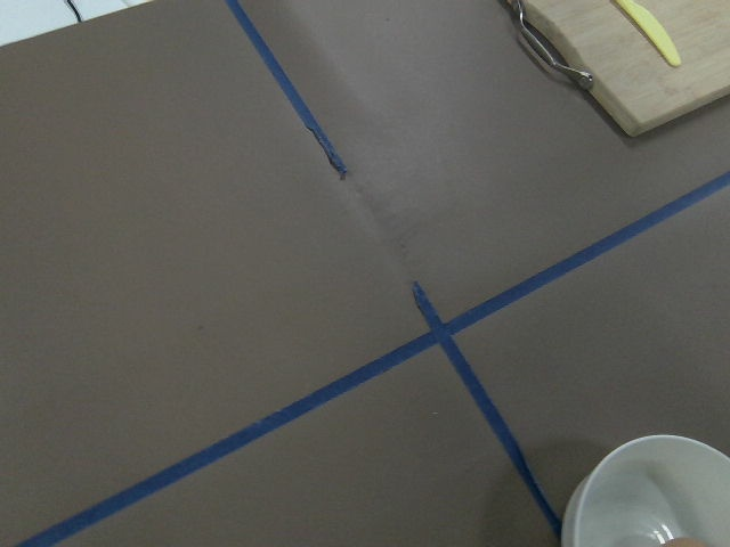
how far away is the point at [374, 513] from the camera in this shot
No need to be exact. about 31 cm
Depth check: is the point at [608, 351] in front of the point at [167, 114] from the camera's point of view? yes
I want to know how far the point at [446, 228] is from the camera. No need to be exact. about 40 cm
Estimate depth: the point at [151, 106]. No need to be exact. about 43 cm
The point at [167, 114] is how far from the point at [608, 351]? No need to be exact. about 38 cm
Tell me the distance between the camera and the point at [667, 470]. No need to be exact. about 32 cm
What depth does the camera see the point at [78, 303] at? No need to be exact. about 35 cm
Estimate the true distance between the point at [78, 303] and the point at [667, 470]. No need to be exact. about 39 cm
